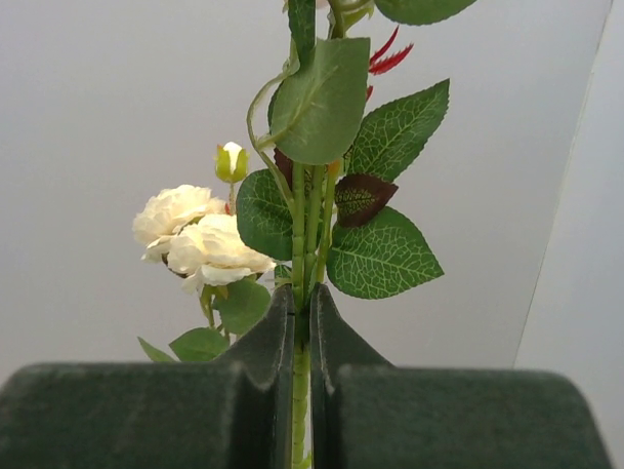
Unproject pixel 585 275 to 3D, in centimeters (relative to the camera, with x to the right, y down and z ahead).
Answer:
(31.8, 4.8, 46.6)

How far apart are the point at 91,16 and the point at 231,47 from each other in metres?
0.163

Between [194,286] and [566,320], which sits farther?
[566,320]

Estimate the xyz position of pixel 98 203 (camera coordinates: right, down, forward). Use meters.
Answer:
(-0.271, -0.039, 0.506)

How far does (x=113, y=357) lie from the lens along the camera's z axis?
54.1cm

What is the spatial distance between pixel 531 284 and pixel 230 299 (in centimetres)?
45.4

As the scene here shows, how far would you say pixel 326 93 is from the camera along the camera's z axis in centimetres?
10.2

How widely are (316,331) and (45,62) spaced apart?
0.541 meters

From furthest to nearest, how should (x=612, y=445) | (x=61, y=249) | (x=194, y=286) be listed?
1. (x=61, y=249)
2. (x=612, y=445)
3. (x=194, y=286)

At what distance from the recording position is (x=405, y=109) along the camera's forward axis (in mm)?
131

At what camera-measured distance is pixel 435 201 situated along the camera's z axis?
1.731 feet

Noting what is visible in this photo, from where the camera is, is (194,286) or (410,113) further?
(194,286)

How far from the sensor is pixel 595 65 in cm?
50.1

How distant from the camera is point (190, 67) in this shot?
1.583 ft

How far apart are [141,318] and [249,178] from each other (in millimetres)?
467

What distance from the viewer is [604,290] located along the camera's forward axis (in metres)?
0.436

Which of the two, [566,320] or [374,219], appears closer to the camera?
[374,219]

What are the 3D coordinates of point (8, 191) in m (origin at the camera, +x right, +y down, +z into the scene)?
(-0.382, -0.054, 0.498)

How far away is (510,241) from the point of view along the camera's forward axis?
0.539 meters

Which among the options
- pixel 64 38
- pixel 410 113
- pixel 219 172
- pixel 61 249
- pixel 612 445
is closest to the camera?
pixel 410 113

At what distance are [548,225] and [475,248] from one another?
0.331 feet

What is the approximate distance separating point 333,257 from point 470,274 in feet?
1.511

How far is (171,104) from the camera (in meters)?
0.489
